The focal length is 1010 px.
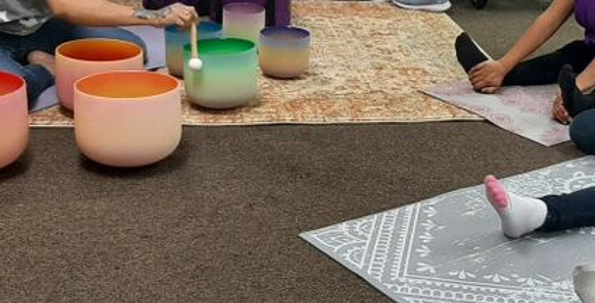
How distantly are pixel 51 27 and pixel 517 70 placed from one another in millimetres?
1349

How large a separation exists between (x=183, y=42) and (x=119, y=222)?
0.88 metres

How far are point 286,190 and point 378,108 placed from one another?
0.60m

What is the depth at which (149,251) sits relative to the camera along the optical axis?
2010mm

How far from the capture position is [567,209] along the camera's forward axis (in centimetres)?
205

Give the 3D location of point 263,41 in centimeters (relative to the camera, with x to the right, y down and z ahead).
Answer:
(-10, -33, 299)

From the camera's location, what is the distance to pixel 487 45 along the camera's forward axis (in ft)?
11.7

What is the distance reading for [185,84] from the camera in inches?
107

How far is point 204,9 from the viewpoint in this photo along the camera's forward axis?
10.7ft

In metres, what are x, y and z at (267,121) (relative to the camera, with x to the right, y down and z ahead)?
(-0.08, -0.08, 2.68)

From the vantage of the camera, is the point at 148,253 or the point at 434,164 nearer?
the point at 148,253

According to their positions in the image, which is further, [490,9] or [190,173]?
[490,9]

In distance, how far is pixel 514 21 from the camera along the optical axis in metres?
3.93

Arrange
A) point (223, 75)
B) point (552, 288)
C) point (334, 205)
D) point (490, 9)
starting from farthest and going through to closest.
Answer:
point (490, 9)
point (223, 75)
point (334, 205)
point (552, 288)

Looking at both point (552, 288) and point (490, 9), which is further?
point (490, 9)

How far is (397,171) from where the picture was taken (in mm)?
2418

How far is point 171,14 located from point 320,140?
0.49 m

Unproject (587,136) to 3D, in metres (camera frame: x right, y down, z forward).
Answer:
(0.73, -0.04, 2.48)

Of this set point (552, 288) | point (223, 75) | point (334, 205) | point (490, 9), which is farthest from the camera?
point (490, 9)

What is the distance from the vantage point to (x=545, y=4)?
4.23m

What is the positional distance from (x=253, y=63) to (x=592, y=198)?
40.4 inches

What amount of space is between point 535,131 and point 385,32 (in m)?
1.05

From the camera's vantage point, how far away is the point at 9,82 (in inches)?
93.3
